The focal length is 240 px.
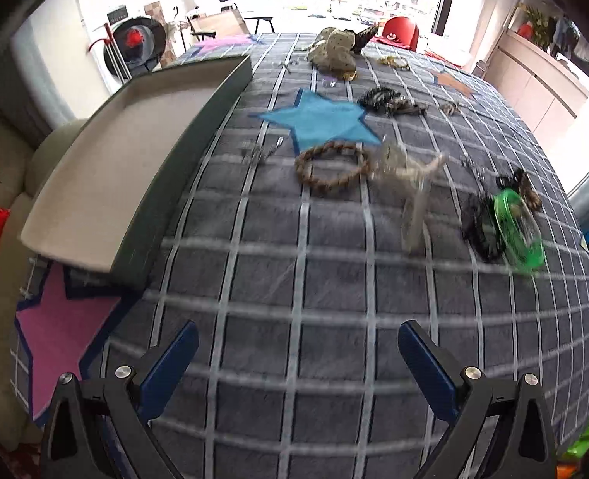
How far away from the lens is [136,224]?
0.12m

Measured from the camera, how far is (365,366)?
115 mm

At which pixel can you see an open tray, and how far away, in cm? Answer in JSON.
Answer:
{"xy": [101, 161], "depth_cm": 19.7}

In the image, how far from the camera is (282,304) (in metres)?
0.13

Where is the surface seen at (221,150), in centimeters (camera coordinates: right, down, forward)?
(-6.4, -7.8, 19.3)

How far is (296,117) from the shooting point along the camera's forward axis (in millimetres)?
214

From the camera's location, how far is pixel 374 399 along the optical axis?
0.347ft

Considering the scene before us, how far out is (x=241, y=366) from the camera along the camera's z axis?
0.12 meters

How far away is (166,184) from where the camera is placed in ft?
0.48

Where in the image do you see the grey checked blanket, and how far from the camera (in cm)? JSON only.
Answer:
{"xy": [295, 282], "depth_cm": 13.9}

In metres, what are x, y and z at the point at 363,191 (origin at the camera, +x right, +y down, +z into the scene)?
(0.051, -0.036, 0.170)

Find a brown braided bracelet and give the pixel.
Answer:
(333, 164)

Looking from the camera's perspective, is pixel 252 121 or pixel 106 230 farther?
pixel 252 121

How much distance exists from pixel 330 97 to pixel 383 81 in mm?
111

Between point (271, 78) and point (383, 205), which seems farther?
point (271, 78)

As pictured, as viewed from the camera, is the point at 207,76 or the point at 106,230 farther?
the point at 207,76

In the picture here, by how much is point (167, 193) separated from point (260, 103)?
0.15 metres

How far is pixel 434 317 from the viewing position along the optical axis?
0.13m

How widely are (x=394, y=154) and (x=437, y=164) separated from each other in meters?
0.04

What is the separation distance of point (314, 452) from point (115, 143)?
343 mm
